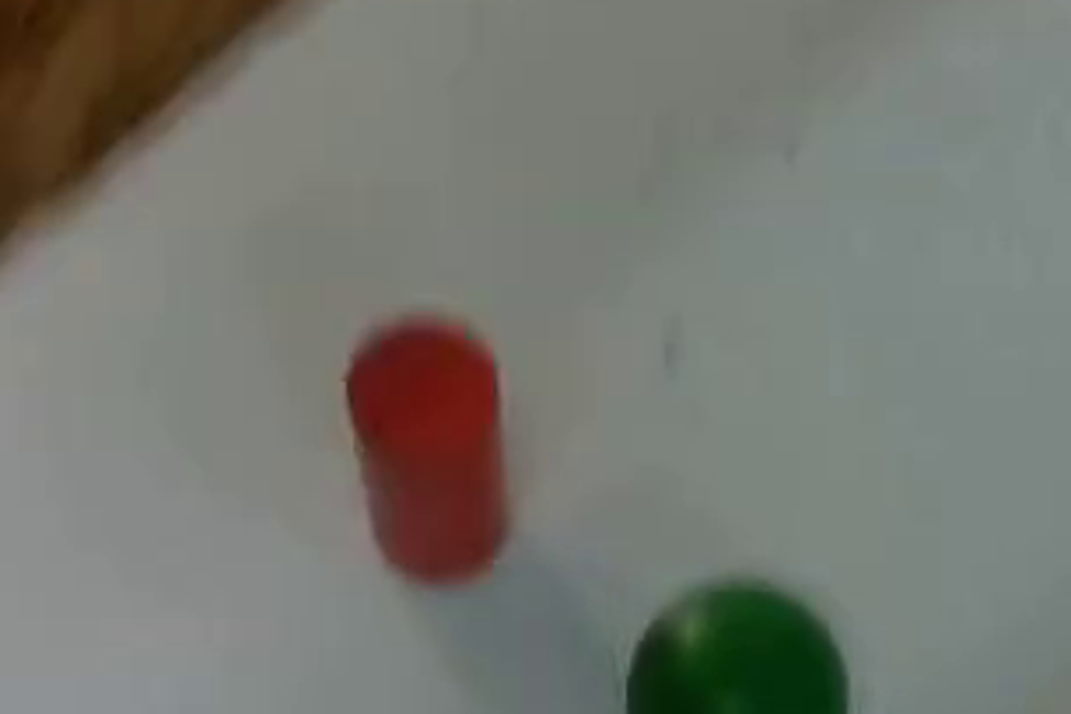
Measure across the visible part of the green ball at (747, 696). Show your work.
Real size ≈ 4.3 cm
Endpoints: (628, 696), (848, 696)
Size in the image = 848 - 628 = 220 px
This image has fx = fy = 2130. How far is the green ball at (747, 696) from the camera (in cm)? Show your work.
Distance = focal length × real size / size in the image = 2130 × 4.3 / 220 = 41.6 cm
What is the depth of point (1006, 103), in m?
0.505
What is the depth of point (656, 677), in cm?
41.1
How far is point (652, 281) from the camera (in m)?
0.481
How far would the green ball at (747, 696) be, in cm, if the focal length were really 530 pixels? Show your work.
Distance = focal length × real size / size in the image = 530 × 4.3 / 220 = 10.4 cm
